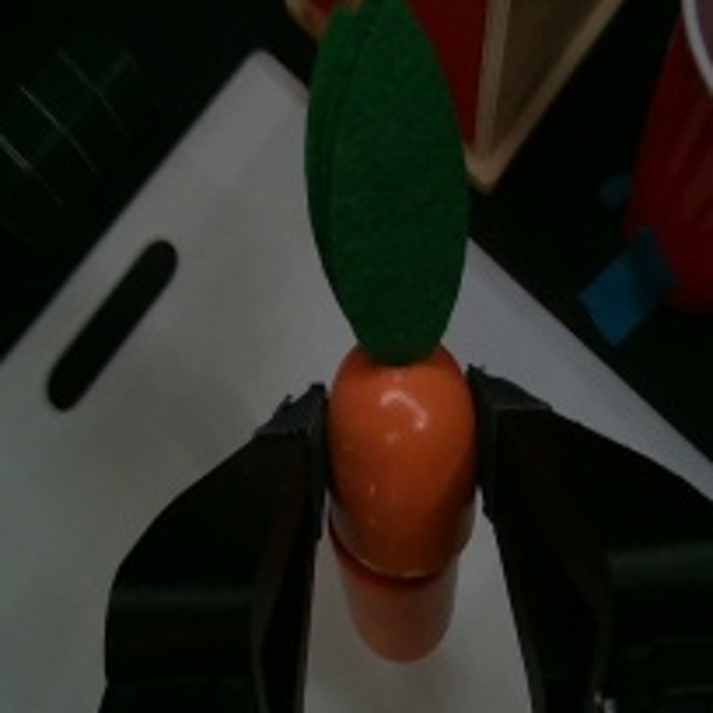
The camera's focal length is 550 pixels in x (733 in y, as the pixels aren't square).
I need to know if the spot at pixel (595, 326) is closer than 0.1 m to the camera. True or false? False.
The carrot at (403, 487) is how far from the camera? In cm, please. 11.7 cm.
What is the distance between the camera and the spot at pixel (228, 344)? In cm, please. 28.1 cm.
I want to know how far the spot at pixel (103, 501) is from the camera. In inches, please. 10.6 in.
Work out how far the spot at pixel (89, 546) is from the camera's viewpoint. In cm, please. 26.3 cm.
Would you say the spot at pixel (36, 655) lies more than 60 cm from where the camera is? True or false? False.
